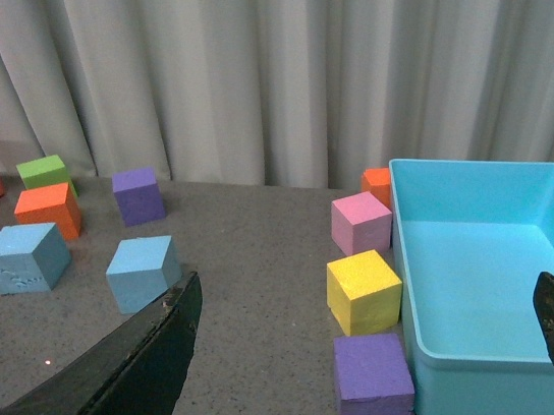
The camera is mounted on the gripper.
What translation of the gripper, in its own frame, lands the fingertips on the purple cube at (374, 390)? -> Right: 1.1 inches / down: 8.7 inches / forward: 4.7 inches
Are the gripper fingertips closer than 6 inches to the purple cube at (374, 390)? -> No
